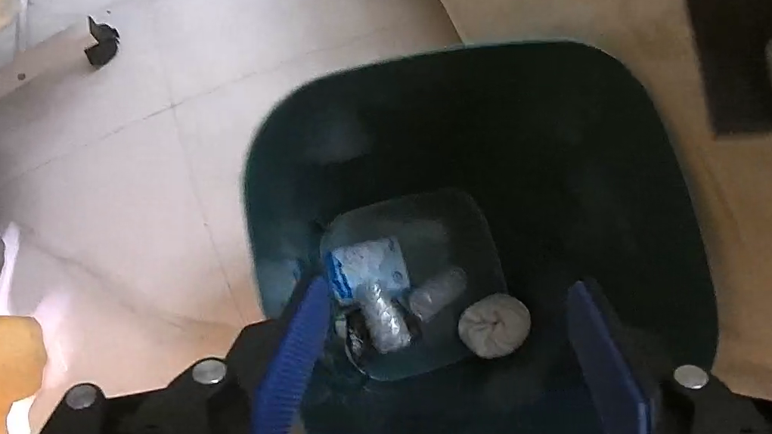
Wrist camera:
If this photo were rotated 90 degrees clockwise, would the grey paper ball be above or below the blue-and-white wrapper? below
After mirroring the image left-to-right, would the grey paper ball sit to the left or right of the blue-and-white wrapper? left
Pushing the dark teal bin located at (526, 131) from its left side in the image, would it travel toward the edge or the middle of the photo? the edge
If the image were rotated 180 degrees, which side would the dark teal bin located at (526, 131) be on, right or left? left
